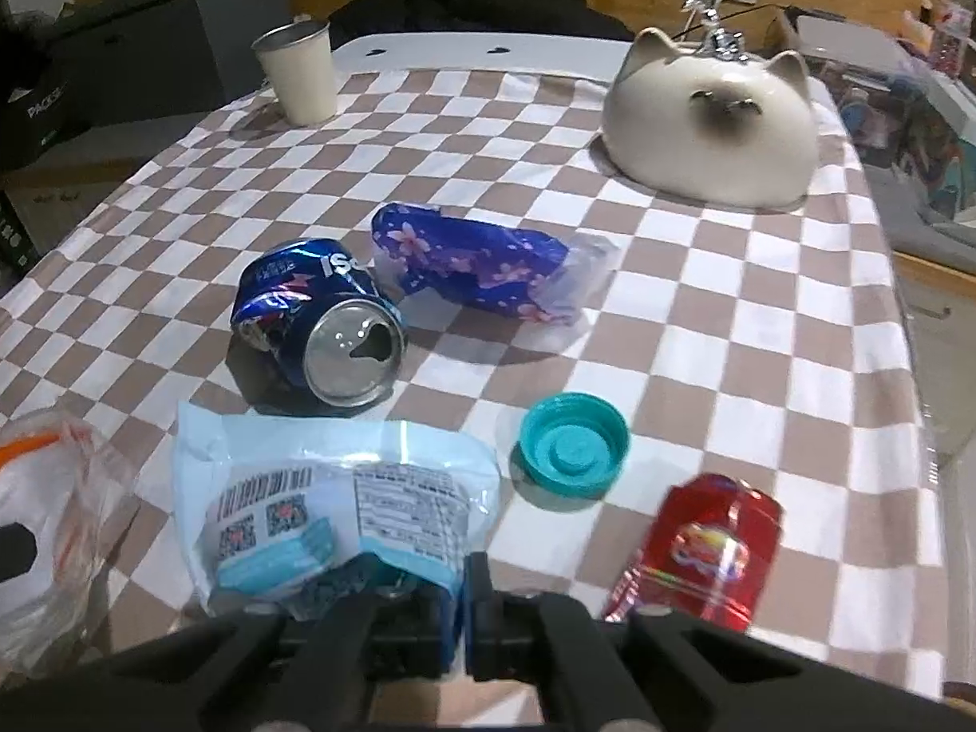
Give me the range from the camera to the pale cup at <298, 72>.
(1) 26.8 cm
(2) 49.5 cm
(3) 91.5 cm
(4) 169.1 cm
2

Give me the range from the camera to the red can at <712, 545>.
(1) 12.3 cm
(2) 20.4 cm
2

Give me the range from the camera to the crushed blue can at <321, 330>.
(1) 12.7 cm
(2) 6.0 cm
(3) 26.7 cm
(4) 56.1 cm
3

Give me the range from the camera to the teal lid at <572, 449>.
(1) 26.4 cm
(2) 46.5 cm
1

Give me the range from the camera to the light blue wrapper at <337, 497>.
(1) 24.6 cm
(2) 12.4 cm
2

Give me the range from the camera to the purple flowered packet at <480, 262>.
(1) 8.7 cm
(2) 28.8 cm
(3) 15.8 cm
2

